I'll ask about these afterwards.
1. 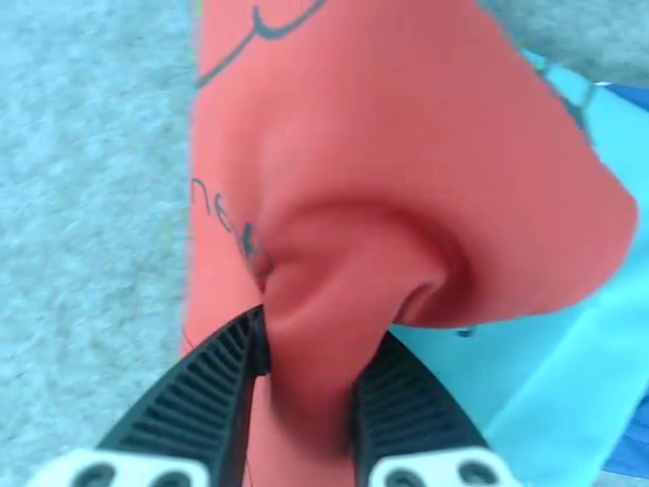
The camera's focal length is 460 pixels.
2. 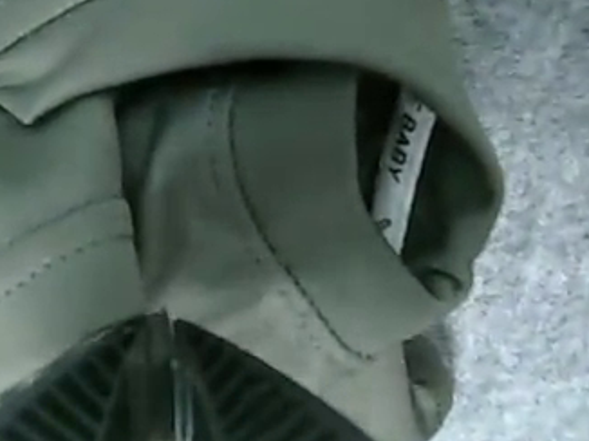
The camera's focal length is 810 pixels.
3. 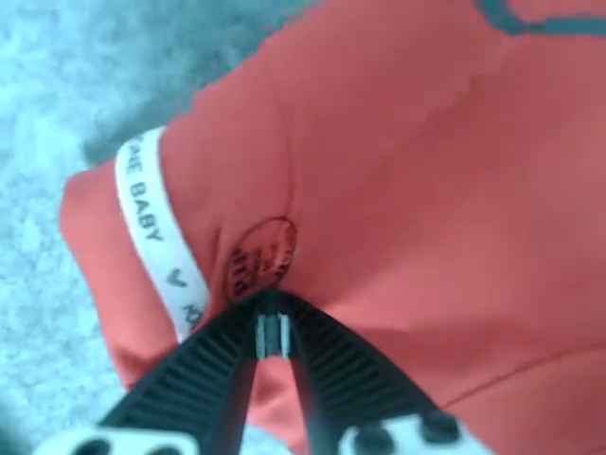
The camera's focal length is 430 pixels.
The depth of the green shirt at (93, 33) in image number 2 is 5in.
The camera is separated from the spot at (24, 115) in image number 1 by 10in.
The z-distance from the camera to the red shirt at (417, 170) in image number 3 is 4in.
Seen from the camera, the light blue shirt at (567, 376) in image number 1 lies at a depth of 7in.
